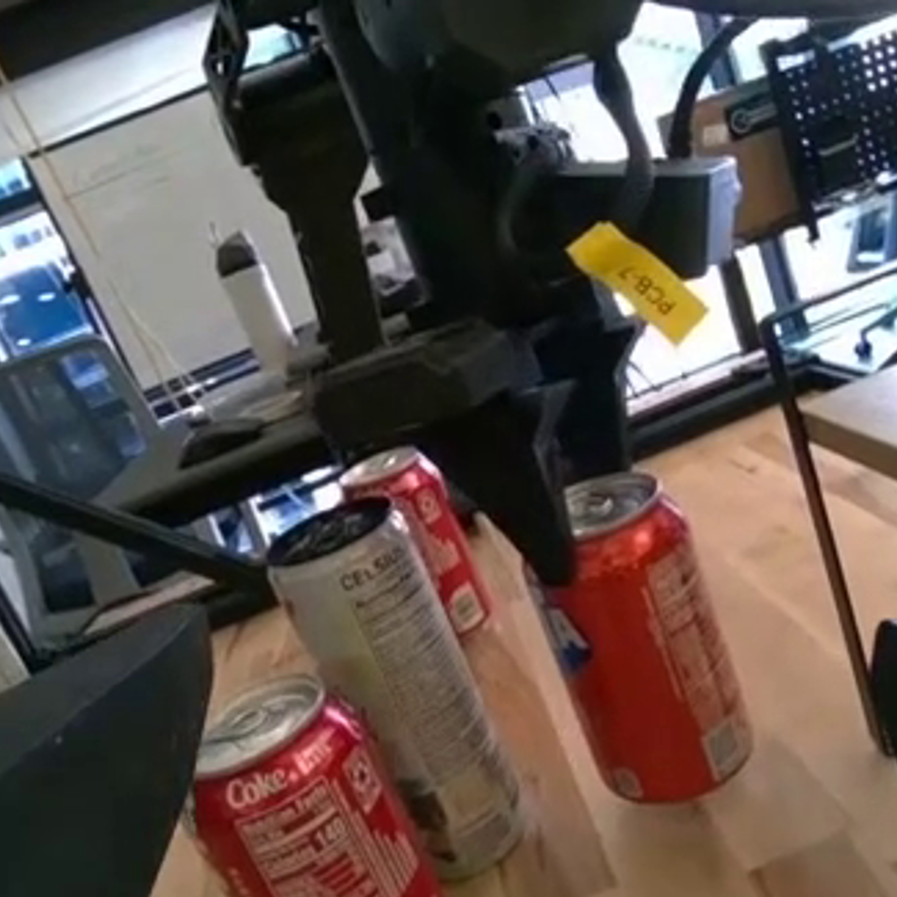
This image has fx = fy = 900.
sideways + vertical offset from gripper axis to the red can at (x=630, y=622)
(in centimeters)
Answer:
4.3 centimeters to the right, 10.0 centimeters down
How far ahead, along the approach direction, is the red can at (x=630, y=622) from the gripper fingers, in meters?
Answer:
0.193 meters
